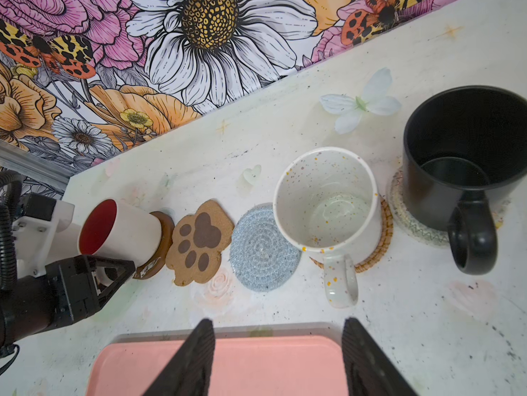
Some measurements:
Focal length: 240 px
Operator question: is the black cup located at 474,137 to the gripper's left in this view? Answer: nope
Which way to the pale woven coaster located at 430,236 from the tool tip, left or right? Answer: right
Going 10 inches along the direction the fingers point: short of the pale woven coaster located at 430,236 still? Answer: nope
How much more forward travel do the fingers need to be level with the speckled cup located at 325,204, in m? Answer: 0.192 meters
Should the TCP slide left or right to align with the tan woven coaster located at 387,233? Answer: right
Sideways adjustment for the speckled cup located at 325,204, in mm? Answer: 61 millimeters right
